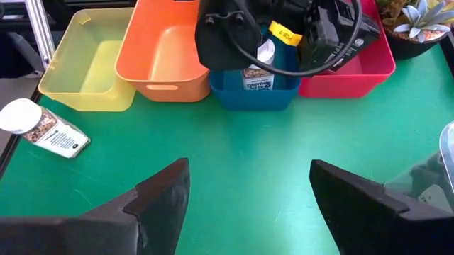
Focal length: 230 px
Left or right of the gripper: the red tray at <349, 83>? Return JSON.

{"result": "right"}

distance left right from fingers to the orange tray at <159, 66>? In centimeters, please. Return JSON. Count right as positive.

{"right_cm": -14.1}

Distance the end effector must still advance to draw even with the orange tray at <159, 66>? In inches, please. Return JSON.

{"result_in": 13.8}

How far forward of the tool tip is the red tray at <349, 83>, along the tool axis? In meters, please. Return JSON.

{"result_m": 0.237}

